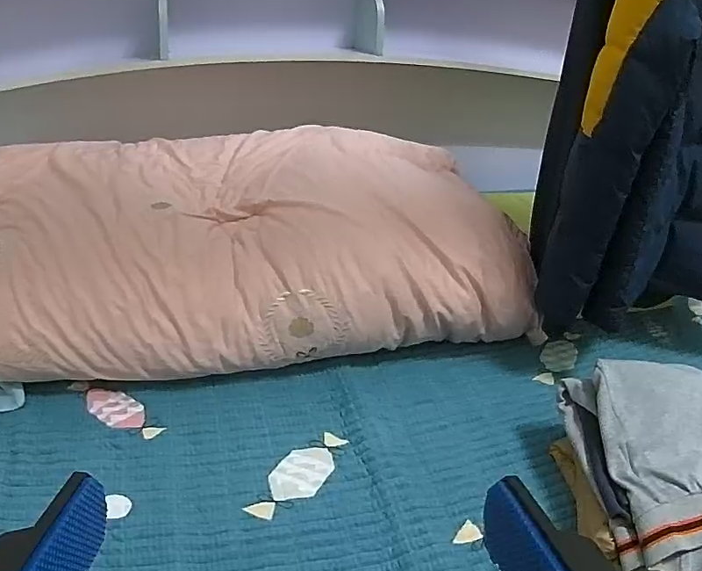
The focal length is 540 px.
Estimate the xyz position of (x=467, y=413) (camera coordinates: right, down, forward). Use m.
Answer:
(0.145, 0.154, 0.641)

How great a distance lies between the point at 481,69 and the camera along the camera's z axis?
106.4cm

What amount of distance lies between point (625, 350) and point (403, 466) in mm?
454

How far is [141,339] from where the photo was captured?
57.2 cm

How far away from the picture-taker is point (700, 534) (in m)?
0.392

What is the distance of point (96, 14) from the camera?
0.795m

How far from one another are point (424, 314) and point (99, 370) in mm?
397

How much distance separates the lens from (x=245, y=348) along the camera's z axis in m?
0.613

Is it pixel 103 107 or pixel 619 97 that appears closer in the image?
pixel 619 97

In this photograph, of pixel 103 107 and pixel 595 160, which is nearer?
pixel 595 160

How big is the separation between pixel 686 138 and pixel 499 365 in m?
0.400

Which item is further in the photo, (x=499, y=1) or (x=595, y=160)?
(x=499, y=1)

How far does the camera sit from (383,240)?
0.661 meters

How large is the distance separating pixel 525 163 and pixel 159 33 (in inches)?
36.00

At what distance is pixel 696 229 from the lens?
0.647m

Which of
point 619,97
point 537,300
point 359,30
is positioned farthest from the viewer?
point 359,30

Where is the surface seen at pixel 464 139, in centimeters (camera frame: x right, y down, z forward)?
(26.6, -34.0, 120.3)

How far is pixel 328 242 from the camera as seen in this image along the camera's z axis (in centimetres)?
64.5

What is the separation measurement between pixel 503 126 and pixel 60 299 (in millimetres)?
1041

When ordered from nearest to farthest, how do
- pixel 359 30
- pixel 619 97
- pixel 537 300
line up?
pixel 619 97, pixel 537 300, pixel 359 30

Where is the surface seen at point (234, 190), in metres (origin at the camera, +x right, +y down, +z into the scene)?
(-0.155, -0.131, 0.712)

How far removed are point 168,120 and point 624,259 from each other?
825mm

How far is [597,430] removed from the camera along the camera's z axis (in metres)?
0.509
